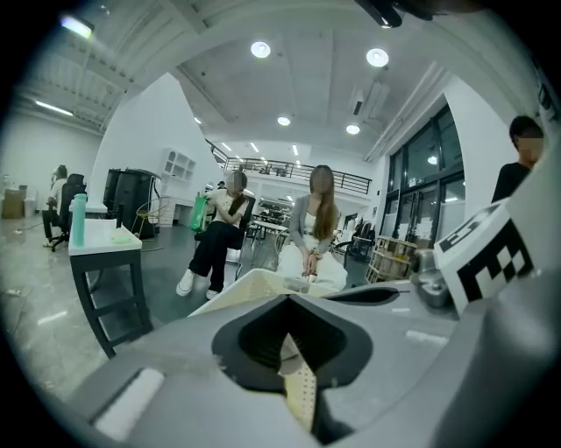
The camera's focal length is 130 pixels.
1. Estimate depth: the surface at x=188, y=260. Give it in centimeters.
Depth: 147.7 cm.
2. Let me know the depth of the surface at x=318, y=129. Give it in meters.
Around 4.639 m.
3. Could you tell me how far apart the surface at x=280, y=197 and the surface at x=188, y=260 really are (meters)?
Straight line: 4.883 m.
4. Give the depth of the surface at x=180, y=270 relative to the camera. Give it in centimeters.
118.1 cm or so.
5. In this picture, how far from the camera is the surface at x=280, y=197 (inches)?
Around 232.2 in.
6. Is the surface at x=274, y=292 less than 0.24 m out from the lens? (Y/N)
N.
